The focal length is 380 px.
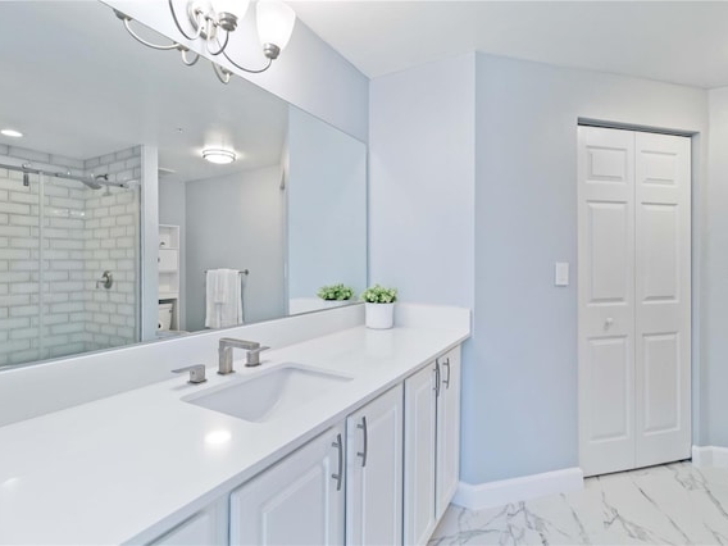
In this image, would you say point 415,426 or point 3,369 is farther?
point 415,426

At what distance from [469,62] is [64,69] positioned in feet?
5.55

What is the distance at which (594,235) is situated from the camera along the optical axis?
2.18 metres

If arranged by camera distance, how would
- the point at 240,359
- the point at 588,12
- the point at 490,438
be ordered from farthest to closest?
the point at 490,438 → the point at 588,12 → the point at 240,359

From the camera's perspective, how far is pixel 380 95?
2.19 meters

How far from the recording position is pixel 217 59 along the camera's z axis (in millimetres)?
1289

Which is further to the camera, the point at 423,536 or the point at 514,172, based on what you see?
the point at 514,172

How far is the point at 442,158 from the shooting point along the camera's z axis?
2.00m

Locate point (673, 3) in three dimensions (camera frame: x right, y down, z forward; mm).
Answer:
(1268, -1106, 1573)

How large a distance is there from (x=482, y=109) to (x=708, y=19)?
38.8 inches

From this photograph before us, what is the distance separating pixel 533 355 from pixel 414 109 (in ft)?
4.79

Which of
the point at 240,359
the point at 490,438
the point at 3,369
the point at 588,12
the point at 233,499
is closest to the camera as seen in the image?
the point at 233,499

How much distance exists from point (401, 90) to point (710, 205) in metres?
2.01

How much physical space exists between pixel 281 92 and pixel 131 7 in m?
0.62

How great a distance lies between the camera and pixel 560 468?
2075 mm

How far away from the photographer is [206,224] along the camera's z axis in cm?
131

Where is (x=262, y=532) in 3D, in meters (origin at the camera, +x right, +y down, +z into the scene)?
(-0.19, 0.48, 0.72)

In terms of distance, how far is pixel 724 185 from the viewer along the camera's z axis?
2326 millimetres

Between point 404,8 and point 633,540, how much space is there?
2514 millimetres

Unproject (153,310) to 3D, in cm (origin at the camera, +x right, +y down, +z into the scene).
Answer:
(-62, 11, 113)

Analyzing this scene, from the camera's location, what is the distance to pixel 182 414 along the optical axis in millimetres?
877

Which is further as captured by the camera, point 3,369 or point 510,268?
point 510,268

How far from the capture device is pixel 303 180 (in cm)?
183
